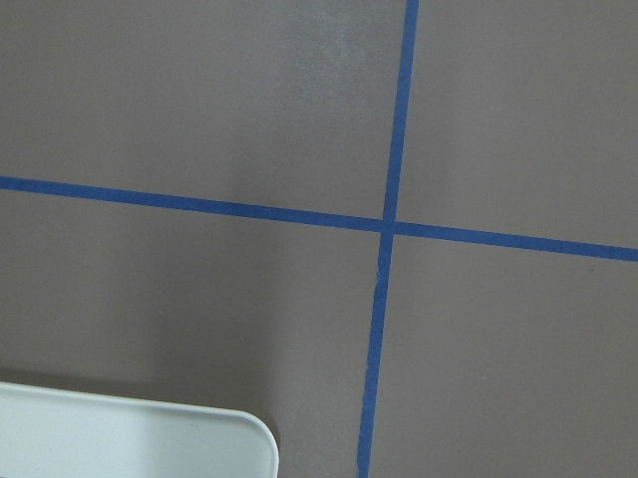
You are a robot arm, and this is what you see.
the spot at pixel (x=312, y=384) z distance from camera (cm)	35.4
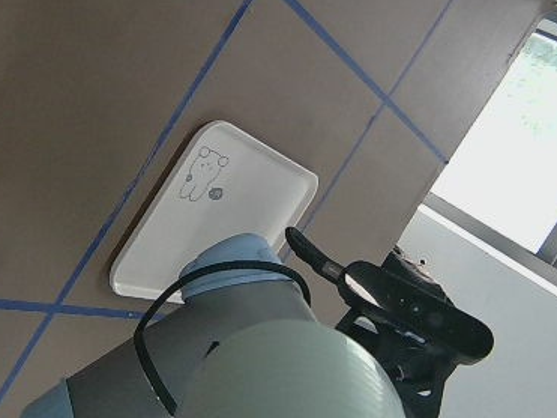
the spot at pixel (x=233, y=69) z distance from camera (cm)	71.7
